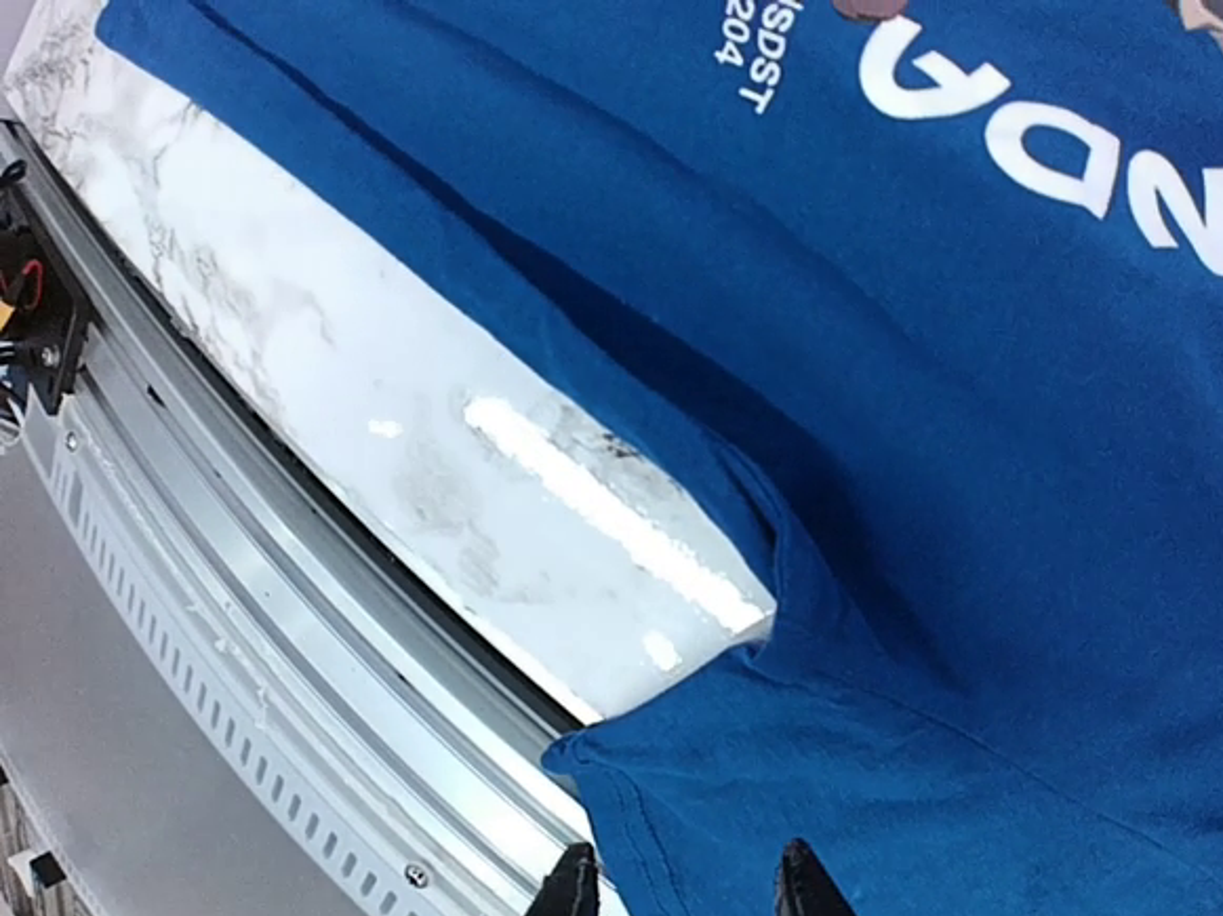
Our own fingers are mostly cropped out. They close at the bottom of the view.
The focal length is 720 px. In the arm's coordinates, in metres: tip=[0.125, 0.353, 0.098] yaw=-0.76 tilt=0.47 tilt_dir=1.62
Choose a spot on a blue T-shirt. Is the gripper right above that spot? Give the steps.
Blue T-shirt: at (960, 289)
Spot straight below the gripper: (780, 711)
Offset right in the picture ≈ 0.038 m
Offset up in the picture ≈ 0.090 m
Picture right, in the arm's axes = (cos(yaw), sin(yaw)) = (cos(-0.76), sin(-0.76)) = (0.725, -0.689)
Picture up, in the arm's axes = (-sin(yaw), cos(yaw)) = (0.689, 0.725)
Move = offset right · picture right + offset up · picture up = 0.038 · (0.725, -0.689) + 0.090 · (0.689, 0.725) = (0.090, 0.039) m
New position = tip + move = (0.125, 0.353) + (0.090, 0.039) = (0.215, 0.392) m
Distance to move = √(0.090² + 0.039²) = 0.098 m
Lined up (within 0.02 m)? 0.098 ≥ 0.02, so no
